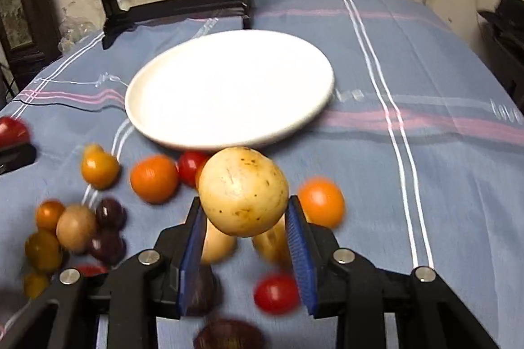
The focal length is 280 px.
<question>On a slide of this picture viewed from its reverse side, which way from the orange at (321, 202) is the dark fruit at (230, 344), left or right?</question>
<answer>right</answer>
<question>When passing the orange at (321, 202) over to the dark fruit at (230, 344), does the object travel leftward in the photo?</question>
<answer>yes</answer>
<question>Scrolling through this picture from its lower end, which of the dark fruit at (230, 344) or the pale yellow fruit at (243, 190) do you come across first?</question>
<answer>the dark fruit</answer>
<question>In a camera coordinate system whose z axis points into the scene, would the orange at (321, 202) sit at a higher z than the pale yellow fruit at (243, 190)?</question>
<answer>yes</answer>
